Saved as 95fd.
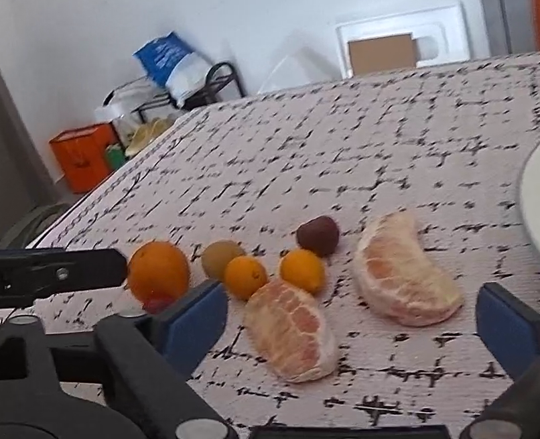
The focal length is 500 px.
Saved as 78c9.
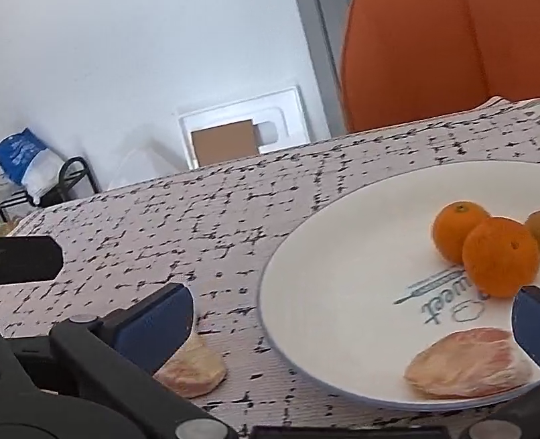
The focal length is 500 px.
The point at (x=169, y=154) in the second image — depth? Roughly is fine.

193 centimeters

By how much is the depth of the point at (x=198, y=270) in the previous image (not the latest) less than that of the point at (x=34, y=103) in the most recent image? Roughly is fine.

161 centimeters

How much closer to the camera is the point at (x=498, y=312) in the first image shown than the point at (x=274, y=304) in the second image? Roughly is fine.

15 centimeters

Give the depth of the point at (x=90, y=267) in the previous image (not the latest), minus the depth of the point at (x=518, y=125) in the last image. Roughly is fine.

-19 centimeters

